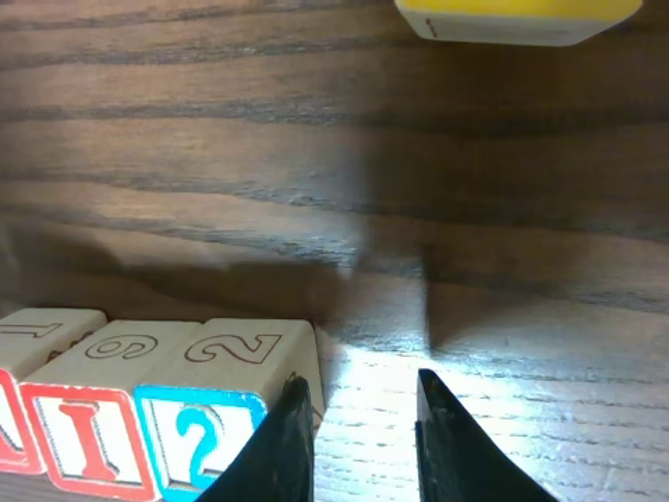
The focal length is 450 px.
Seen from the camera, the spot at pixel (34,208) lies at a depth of 0.124 meters.
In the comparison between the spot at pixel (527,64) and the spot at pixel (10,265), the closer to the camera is the spot at pixel (527,64).
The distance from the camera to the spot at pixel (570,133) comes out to 0.083 meters.
